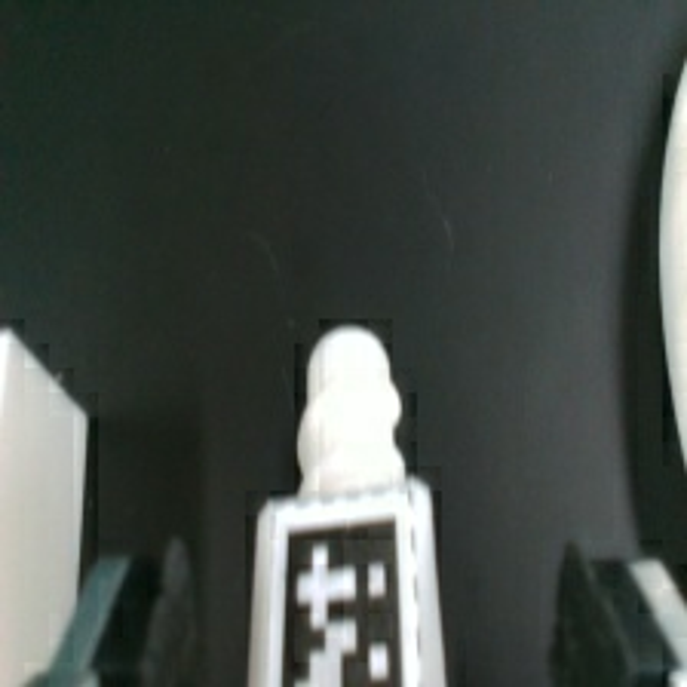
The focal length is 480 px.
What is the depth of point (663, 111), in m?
0.137
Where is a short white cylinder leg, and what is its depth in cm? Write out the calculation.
Pixel: (351, 461)
Opposite edges: (265, 507), (427, 507)
Size in the image = 427 - 265 = 162 px
Actual size: about 2.9 cm
Depth = focal length * actual size / size in the image = 480 * 2.9 / 162 = 8.6 cm
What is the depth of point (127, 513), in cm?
13.1
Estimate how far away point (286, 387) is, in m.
0.133
